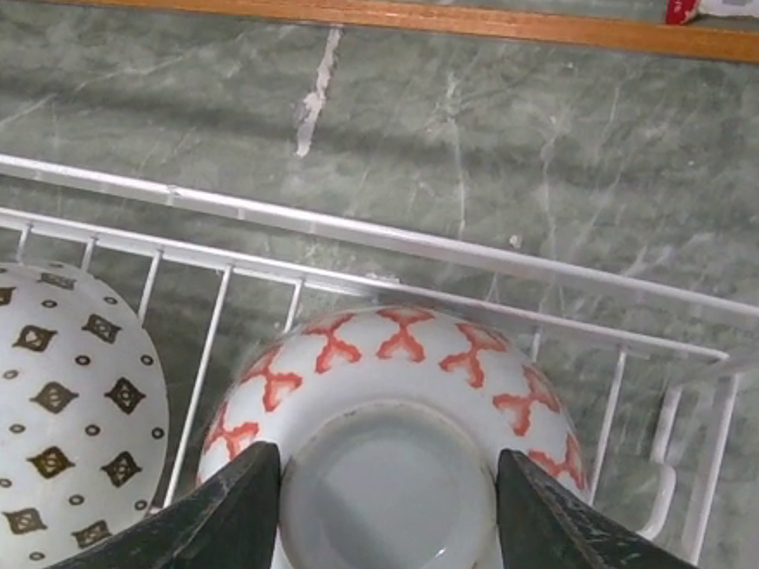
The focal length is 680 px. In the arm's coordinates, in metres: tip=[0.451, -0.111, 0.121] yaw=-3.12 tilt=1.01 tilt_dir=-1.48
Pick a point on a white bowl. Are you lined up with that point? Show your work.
White bowl: pixel (393, 405)
Spot straight below the gripper: (403, 468)
Gap right in the picture ~ -0.001 m
Gap up in the picture ~ 0.013 m
Picture right, in the arm's axes = (cos(yaw), sin(yaw)) = (cos(-3.12), sin(-3.12)) = (-1.000, -0.022)
Picture up, in the arm's axes = (-sin(yaw), cos(yaw)) = (0.022, -1.000)
Move = gap right * picture right + gap up * picture up = -0.001 * (-1.000, -0.022) + 0.013 * (0.022, -1.000) = (0.001, -0.013) m
New position = tip + move = (0.451, -0.111) + (0.001, -0.013) = (0.452, -0.124) m
Length of the move = sqrt(0.001**2 + (-0.013)**2) = 0.013 m
Lined up (within 0.02 m)? 0.013 < 0.02, so yes
